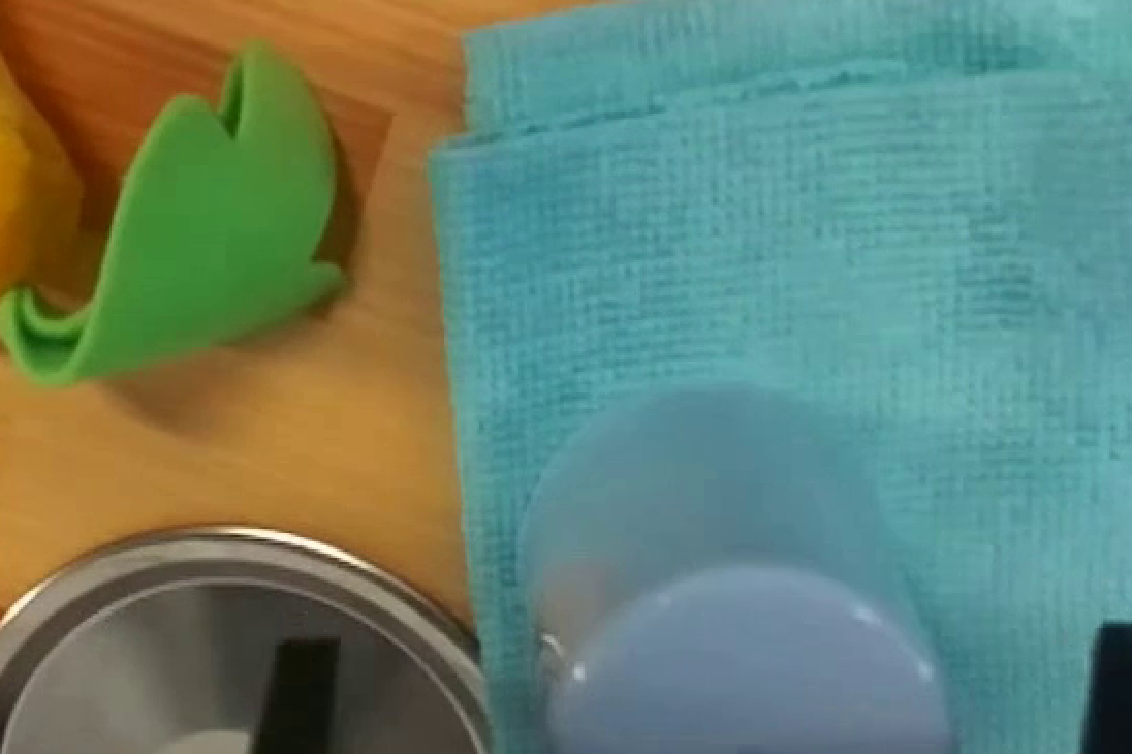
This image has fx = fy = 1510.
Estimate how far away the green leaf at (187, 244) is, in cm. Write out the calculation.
Real size ≈ 5.1 cm
Opposite edges: (18, 366), (333, 140)
Apparent size = √((333 - 18)² + (366 - 140)²) = 388 px
Depth = focal length × real size / apparent size = 1510 × 5.1 / 388 = 19.8 cm
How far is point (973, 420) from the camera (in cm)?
19.6
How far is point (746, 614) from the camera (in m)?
0.138
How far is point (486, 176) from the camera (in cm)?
19.4
